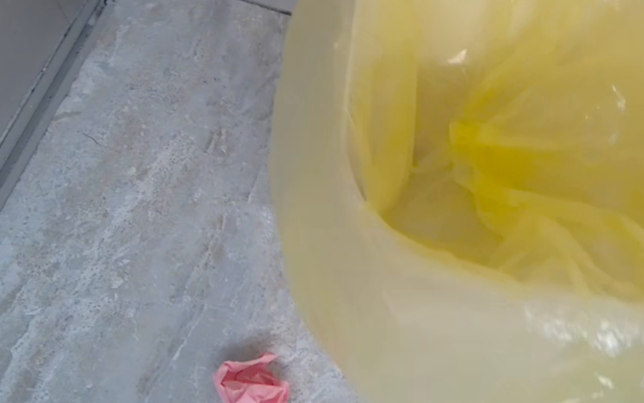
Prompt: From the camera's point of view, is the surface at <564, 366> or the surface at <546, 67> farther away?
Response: The surface at <546, 67>

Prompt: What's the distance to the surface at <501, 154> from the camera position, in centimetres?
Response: 36.5cm

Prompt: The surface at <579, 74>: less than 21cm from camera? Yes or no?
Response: No

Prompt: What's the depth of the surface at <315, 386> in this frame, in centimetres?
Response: 40.4cm

